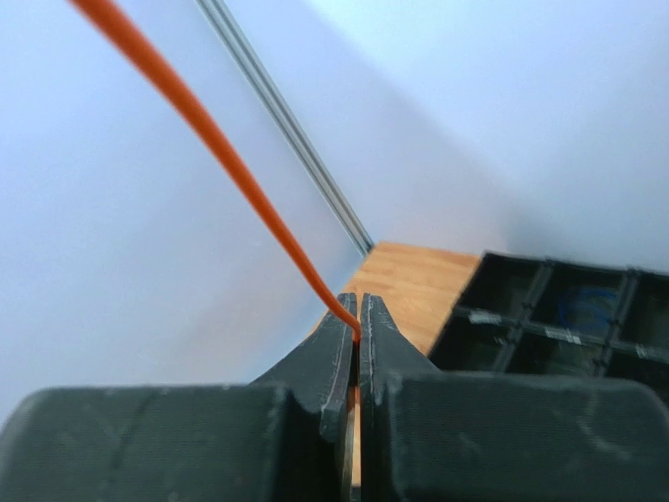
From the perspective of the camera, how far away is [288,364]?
86 millimetres

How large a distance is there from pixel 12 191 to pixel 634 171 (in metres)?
0.892

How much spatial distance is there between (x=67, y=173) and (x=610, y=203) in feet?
2.749

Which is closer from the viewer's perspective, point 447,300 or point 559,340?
point 559,340

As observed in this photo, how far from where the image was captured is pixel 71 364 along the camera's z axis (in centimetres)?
77.8

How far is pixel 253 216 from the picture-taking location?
955 millimetres

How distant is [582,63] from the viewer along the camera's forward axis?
51.1cm

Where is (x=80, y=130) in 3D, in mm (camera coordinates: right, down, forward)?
(-410, -196, 743)

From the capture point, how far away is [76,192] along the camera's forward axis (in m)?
0.750

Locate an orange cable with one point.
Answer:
(220,157)

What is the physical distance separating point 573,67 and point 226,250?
2.243 ft

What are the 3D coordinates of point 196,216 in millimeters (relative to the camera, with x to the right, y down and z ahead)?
(-264, -67, 879)

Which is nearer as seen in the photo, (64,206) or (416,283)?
(64,206)

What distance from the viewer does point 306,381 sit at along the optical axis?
77 millimetres

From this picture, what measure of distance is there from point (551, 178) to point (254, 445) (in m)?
0.723

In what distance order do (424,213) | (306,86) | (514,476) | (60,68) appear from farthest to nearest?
(424,213) → (306,86) → (60,68) → (514,476)

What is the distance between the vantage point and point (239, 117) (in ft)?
2.973

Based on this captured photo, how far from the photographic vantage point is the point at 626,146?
1.802ft
